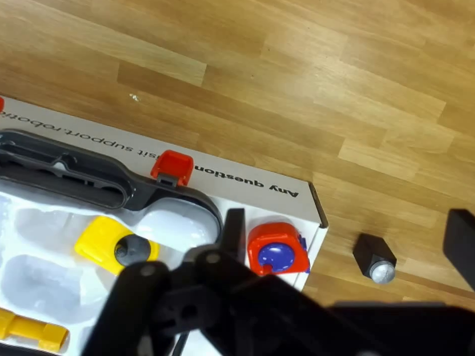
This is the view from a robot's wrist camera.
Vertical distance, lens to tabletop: 17.3 in
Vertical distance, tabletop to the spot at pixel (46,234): 5.9 in
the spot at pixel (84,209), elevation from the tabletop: 6.1 in
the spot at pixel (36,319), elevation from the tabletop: 6.2 in
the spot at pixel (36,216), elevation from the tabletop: 5.8 in
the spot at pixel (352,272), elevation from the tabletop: 0.0 in
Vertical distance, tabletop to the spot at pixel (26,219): 5.8 in
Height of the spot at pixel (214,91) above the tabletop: 0.0 in
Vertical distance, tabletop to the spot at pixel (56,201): 6.2 in
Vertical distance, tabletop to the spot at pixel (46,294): 5.7 in
